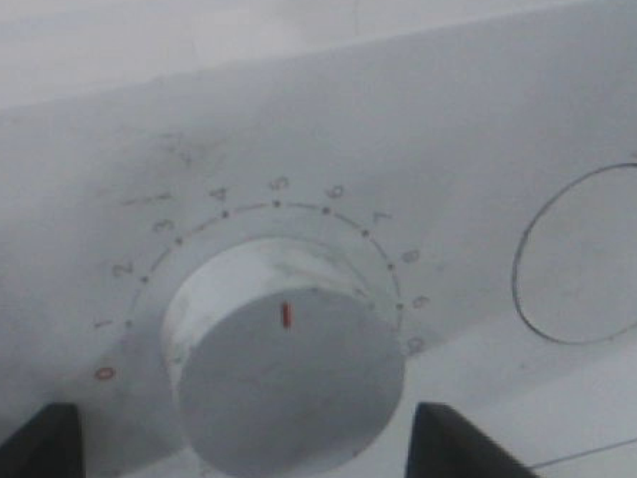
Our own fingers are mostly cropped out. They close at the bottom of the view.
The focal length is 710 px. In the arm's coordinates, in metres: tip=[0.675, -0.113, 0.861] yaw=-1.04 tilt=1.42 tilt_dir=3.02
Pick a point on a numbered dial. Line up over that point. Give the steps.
Numbered dial: pixel (284, 371)
Spot straight below the gripper: (247, 455)
Offset right in the picture ~ -0.010 m, ignoring height (the point only appears right of the landing spot because of the viewpoint)
Offset up in the picture ~ 0.017 m
Picture right, in the arm's axes = (cos(yaw), sin(yaw)) = (cos(-1.04), sin(-1.04)) = (0.506, -0.862)
Picture up, in the arm's axes = (-sin(yaw), cos(yaw)) = (0.862, 0.506)
Move = offset right * picture right + offset up * picture up = -0.010 * (0.506, -0.862) + 0.017 * (0.862, 0.506) = (0.010, 0.017) m
Target = tip + move = (0.675, -0.113) + (0.010, 0.017) = (0.685, -0.096) m
Distance to move = sqrt(0.010**2 + 0.017**2) = 0.01972 m
Lined up before the move (within 0.02 m)? 0.01972 < 0.02, so yes
